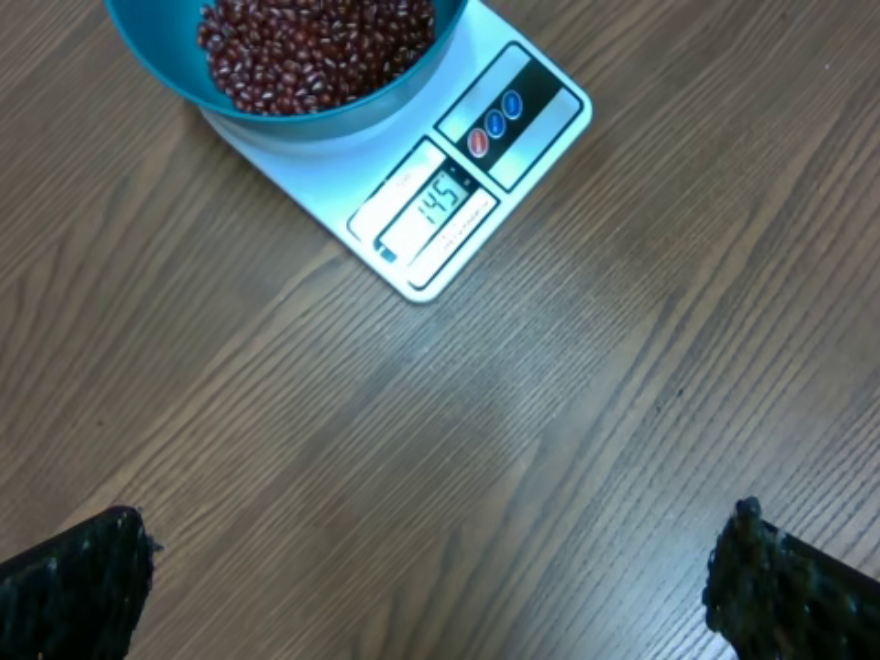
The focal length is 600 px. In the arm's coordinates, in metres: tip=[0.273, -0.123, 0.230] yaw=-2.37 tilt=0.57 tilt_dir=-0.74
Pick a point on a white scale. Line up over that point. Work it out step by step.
White scale: pixel (411, 186)
Spot straight below the gripper: (455, 442)
Offset right in the picture ≈ -0.025 m
Offset up in the picture ≈ 0.138 m
Picture right, in the arm's axes = (cos(yaw), sin(yaw)) = (cos(-2.37), sin(-2.37)) = (-0.717, -0.697)
Picture up, in the arm's axes = (-sin(yaw), cos(yaw)) = (0.697, -0.717)
Move = offset right × picture right + offset up × picture up = -0.025 × (-0.717, -0.697) + 0.138 × (0.697, -0.717) = (0.114, -0.082) m
New position = tip + move = (0.273, -0.123) + (0.114, -0.082) = (0.387, -0.205) m
Distance to move = √(0.114² + (-0.082)²) = 0.140 m
Already lined up (within 0.02 m)? 0.140 ≥ 0.02, so no
